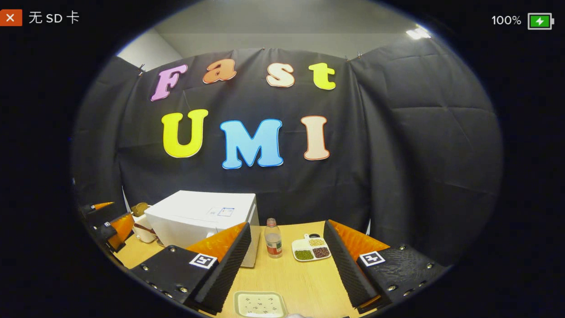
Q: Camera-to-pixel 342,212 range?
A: Depth: 87.4 centimeters.
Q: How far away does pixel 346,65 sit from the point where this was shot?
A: Roughly 85.2 centimeters.
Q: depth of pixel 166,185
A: Maybe 69.9 centimeters.
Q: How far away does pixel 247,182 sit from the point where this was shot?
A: Roughly 79.6 centimeters.
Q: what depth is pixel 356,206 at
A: The depth is 84.3 centimeters.
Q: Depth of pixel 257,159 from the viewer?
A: That's 80.2 centimeters.
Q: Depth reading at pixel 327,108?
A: The camera is 84.6 centimeters from pixel 327,108.
